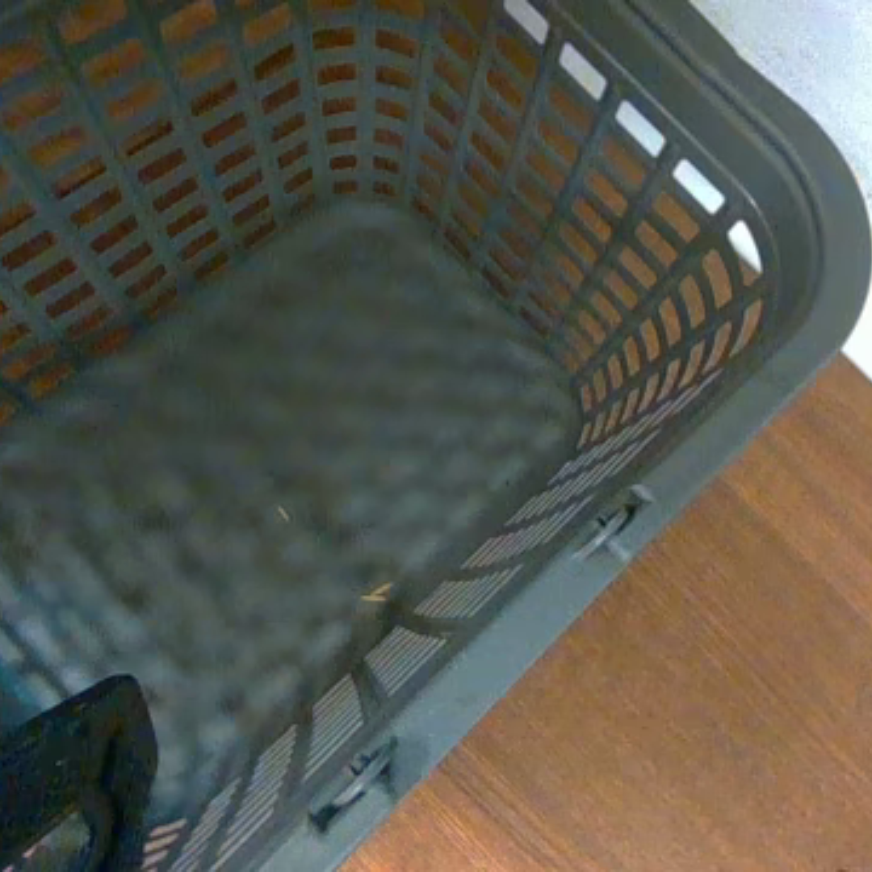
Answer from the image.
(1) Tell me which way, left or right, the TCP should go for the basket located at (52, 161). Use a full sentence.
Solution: Relative to the end effector, the basket located at (52, 161) falls on the left.
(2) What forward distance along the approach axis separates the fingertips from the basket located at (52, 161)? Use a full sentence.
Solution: The along-axis distance from the fingertips to the basket located at (52, 161) works out to 27.6 cm.
